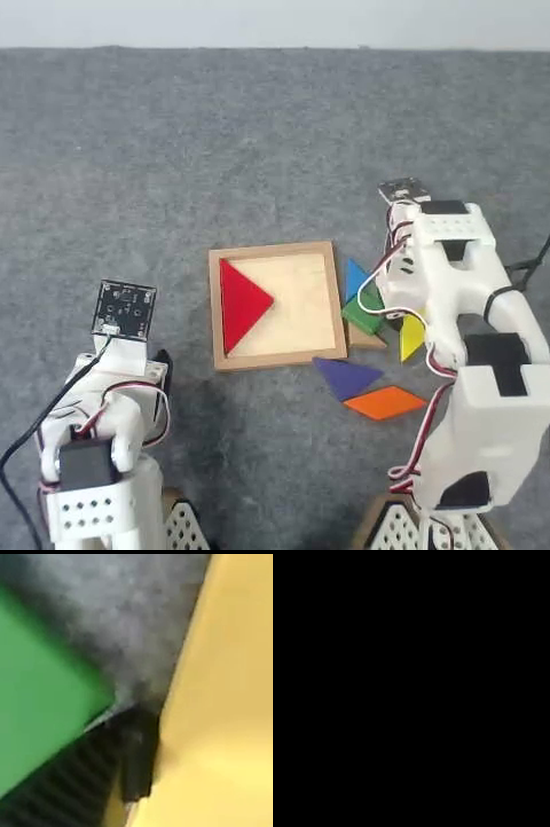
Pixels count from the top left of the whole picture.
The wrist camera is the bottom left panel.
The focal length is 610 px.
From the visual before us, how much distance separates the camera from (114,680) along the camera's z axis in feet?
0.364

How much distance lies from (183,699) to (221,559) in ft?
0.094

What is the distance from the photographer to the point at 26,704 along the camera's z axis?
0.107 meters

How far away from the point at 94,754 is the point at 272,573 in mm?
43

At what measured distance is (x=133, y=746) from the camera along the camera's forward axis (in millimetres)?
109

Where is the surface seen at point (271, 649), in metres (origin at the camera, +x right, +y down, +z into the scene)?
(0.022, -0.006, 0.097)

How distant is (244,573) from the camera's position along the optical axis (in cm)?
8.8

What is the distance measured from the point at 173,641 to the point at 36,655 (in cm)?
2.3

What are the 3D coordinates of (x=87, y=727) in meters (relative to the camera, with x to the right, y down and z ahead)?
(-0.009, 0.007, 0.117)

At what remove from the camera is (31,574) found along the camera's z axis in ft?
0.324

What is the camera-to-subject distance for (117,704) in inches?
4.50

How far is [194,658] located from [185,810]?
1.49 inches

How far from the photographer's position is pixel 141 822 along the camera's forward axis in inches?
5.09

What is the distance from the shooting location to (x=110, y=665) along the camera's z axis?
10.9cm

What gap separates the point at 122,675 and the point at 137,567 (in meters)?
0.023

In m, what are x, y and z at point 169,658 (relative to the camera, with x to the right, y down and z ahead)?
(0.006, -0.005, 0.106)

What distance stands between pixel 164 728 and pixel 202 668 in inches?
0.62

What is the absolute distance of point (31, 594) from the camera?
10.1 cm
